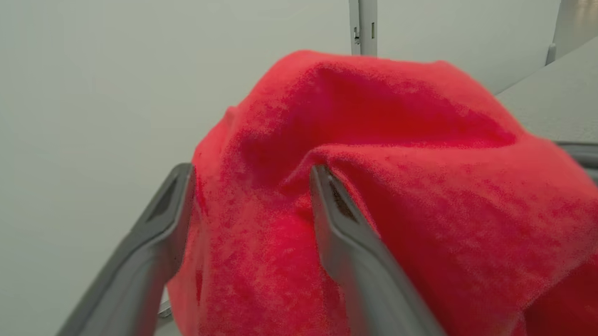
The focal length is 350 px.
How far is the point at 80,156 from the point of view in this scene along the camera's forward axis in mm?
456

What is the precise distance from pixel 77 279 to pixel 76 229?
90 mm

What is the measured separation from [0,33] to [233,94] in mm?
336

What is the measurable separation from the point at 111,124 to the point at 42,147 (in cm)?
9.6

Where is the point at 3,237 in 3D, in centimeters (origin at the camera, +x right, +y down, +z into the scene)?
(-40.6, 9.8, 42.2)

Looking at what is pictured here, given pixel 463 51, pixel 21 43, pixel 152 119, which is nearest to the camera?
pixel 21 43

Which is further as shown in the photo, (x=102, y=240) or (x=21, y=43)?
(x=102, y=240)

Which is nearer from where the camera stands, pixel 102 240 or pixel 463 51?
pixel 102 240

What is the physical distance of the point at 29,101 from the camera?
391mm

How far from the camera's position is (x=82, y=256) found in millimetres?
507

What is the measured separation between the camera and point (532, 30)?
1166 mm

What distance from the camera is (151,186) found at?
544mm

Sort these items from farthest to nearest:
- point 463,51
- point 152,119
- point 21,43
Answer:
point 463,51, point 152,119, point 21,43

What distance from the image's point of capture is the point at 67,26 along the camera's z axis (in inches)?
15.41

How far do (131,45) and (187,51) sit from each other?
0.085m

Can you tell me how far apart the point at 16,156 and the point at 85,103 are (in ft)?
0.373

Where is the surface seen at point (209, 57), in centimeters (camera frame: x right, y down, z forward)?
(-14.0, -17.6, 53.6)

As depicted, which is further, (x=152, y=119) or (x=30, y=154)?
(x=152, y=119)

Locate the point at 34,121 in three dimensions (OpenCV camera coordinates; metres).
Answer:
(-0.342, -0.060, 0.403)

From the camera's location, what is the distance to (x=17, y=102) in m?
0.383

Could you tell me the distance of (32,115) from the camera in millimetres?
400

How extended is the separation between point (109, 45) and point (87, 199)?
229mm

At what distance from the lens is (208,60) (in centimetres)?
53.7
